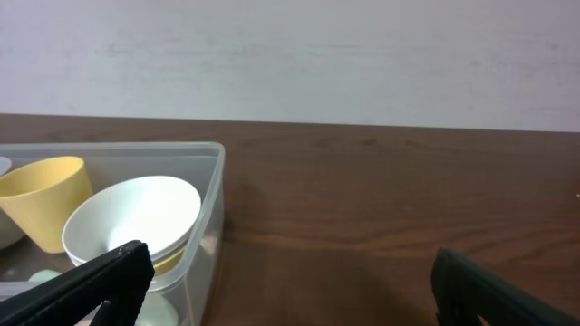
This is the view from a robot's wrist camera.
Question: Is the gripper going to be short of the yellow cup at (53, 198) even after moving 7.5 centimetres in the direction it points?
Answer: Yes.

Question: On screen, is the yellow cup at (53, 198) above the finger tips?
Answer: Yes.

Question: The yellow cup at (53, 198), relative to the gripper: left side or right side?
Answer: I'm going with left.

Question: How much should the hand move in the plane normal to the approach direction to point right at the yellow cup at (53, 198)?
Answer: Shift 21.9 centimetres to the left and 7.2 centimetres down.

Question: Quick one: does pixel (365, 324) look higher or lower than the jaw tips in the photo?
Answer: Pixel (365, 324) is lower in the photo.

